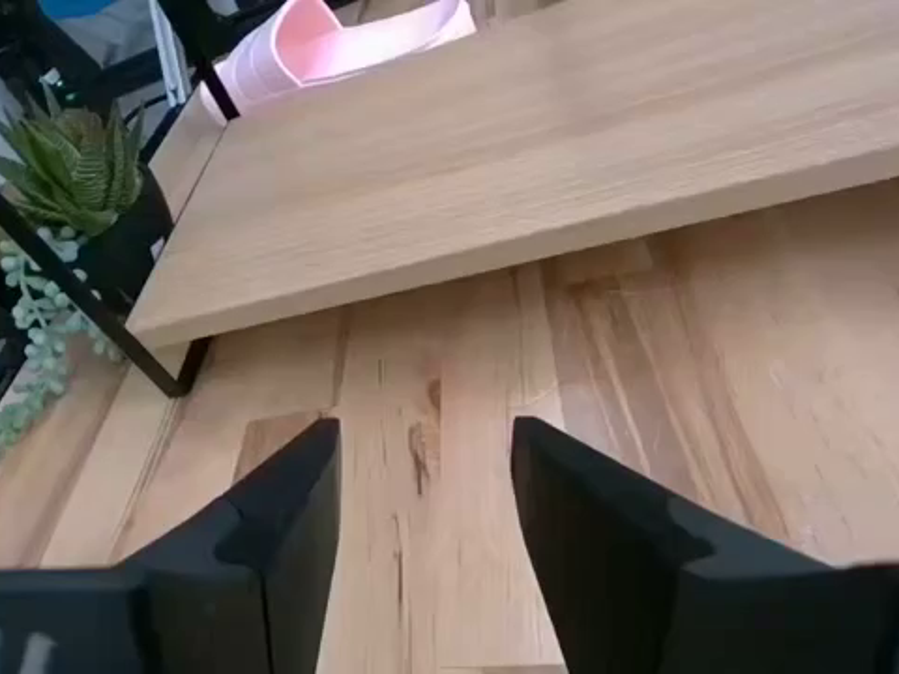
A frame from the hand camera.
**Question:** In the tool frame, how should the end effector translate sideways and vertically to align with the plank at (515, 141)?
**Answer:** Right 4.9 cm, up 4.3 cm.

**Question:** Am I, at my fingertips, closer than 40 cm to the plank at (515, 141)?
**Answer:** Yes.

